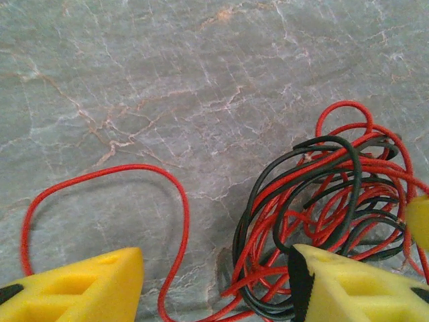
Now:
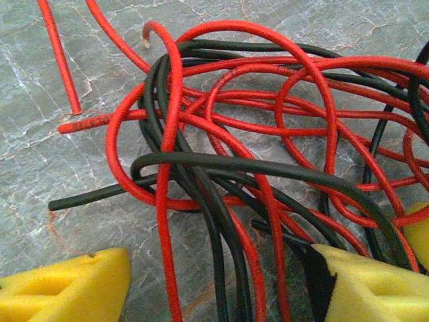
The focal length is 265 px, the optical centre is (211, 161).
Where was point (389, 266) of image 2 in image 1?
on the gripper
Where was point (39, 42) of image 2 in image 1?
[216, 62]
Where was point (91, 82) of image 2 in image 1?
[240, 88]
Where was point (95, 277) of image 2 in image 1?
on the gripper
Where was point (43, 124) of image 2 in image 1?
[218, 103]
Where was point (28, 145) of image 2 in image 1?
[211, 111]
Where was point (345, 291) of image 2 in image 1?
on the gripper
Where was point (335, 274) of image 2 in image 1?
on the gripper
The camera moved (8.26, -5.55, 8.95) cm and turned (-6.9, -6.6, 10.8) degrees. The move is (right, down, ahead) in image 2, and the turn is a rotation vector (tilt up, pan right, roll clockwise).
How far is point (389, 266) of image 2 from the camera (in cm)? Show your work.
Match in image 1: it moves with the camera, so can't triangulate
Estimated depth ≈ 7.2 cm
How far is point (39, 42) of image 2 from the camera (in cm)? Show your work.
Match in image 1: (216, 62)
Lens distortion: small
With the camera's turn undone = (216, 62) rotated by (6.9, 6.6, -10.8) degrees = (225, 21)
Disparity in x = 225 − 39 = 186 px
Pixels from centre = 225 − 211 = 14 px
Depth = (focal length × move right − pixels from centre × move ahead) / disparity = (265 × 8.26 − 14 × 8.95) / 186 = (2188.9 − 125.3) / 186 = 2063.6 / 186 = 11.1 cm
